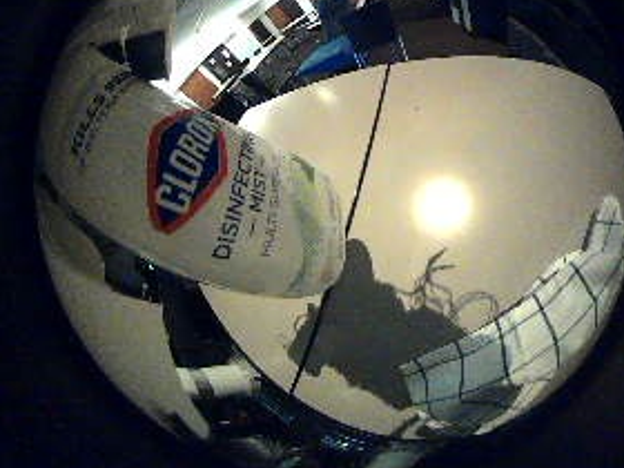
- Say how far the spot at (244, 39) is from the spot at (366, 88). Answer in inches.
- 233.8 inches
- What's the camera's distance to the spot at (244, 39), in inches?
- 98.8 inches
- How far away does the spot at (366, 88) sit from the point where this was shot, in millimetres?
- 302 millimetres
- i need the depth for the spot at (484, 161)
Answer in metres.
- 0.149 metres
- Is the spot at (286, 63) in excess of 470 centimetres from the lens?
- no
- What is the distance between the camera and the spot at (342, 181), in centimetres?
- 29.5 centimetres
